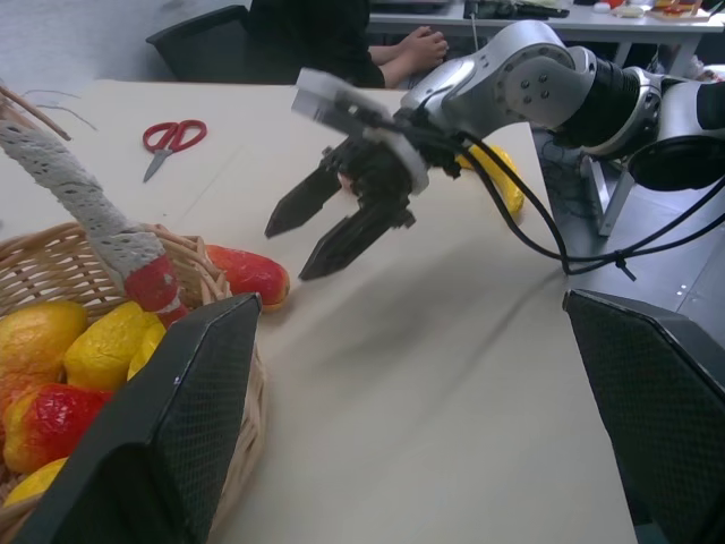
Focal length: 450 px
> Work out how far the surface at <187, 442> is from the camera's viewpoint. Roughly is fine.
6 centimetres
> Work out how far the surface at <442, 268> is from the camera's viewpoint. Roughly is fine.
41 centimetres
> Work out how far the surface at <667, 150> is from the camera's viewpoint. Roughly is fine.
31 centimetres
